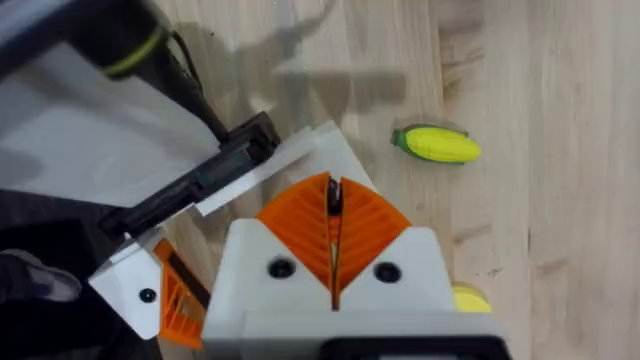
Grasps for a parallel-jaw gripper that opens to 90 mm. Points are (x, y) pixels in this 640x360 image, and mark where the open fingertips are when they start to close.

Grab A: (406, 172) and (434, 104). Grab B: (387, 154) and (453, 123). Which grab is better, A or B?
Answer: A

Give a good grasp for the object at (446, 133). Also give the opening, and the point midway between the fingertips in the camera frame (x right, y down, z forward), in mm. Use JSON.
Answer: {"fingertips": [[427, 167], [442, 117]], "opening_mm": 56, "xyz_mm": [117, -33, 388]}

